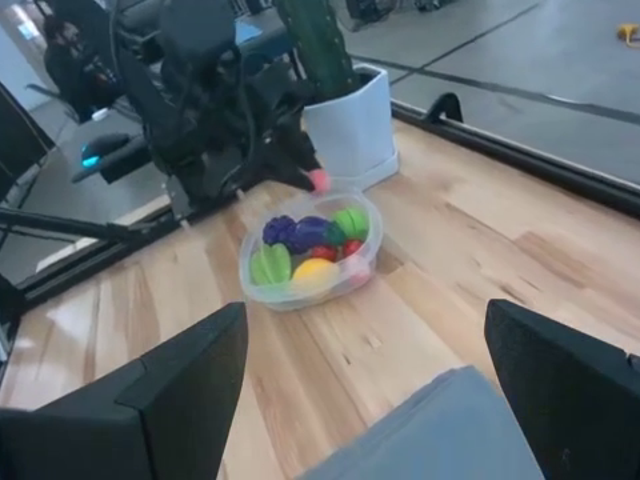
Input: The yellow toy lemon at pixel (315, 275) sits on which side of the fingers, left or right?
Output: Left
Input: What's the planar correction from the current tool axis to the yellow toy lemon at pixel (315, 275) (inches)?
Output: Left 1in, down 5in
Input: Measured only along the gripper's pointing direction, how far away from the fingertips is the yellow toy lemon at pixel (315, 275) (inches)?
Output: 13in
